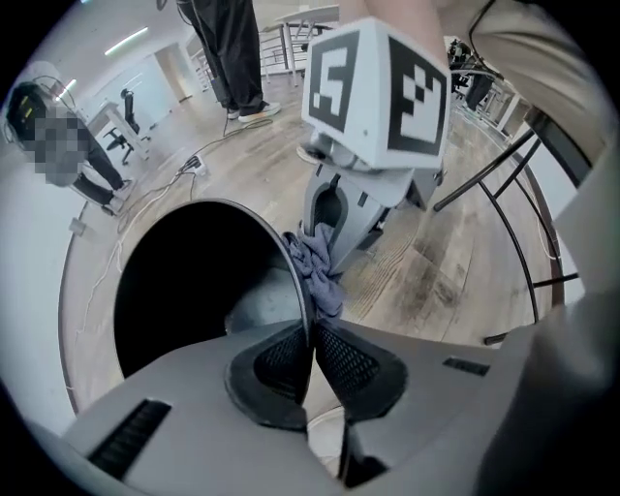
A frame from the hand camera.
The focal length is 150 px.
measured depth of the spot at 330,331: 3.4 inches
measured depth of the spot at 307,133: 22.6 inches
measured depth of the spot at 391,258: 13.4 inches
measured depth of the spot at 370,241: 4.8 inches
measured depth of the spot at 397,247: 13.7 inches
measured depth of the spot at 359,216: 4.2 inches
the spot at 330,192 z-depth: 5.5 inches
